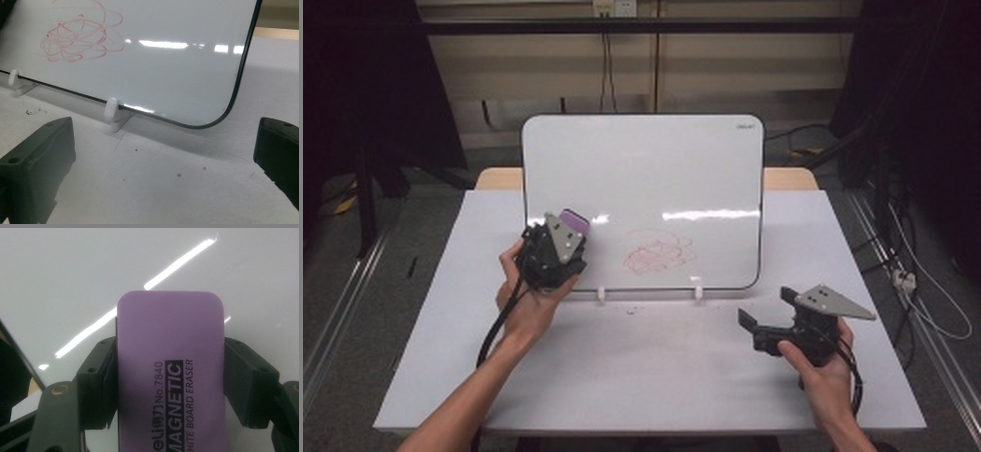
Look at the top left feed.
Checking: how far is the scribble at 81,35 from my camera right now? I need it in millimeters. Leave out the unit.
222
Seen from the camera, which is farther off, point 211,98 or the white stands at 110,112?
white stands at 110,112
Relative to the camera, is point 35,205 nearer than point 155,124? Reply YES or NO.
YES
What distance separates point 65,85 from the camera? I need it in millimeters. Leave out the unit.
231
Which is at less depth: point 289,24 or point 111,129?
point 111,129
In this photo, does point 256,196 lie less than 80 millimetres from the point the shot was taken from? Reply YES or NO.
NO
